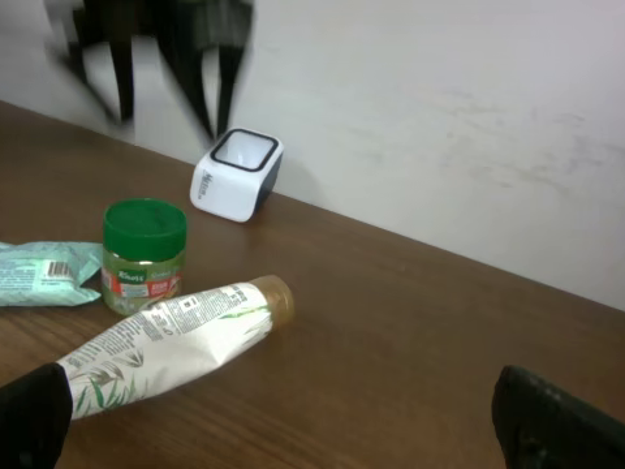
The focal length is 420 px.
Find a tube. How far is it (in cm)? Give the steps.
Position in the image: (185, 334)
Endpoints: (158, 304), (192, 380)
Apparent size = sqrt((192 - 158)^2 + (380 - 304)^2) = 83 px
Physical size ≈ 6.1 cm
Distance from the camera = focal length * physical size / apparent size = 420 * 6.1 / 83 = 30.9 cm
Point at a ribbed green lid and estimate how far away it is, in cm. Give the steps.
Position in the image: (145, 223)
Endpoints: (104, 229), (185, 229)
Apparent size = 185 - 104 = 81 px
Physical size ≈ 6.1 cm
Distance from the camera = focal length * physical size / apparent size = 420 * 6.1 / 81 = 31.6 cm
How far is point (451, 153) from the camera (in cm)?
56.0
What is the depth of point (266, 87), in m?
0.613
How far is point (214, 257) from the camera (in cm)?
46.9
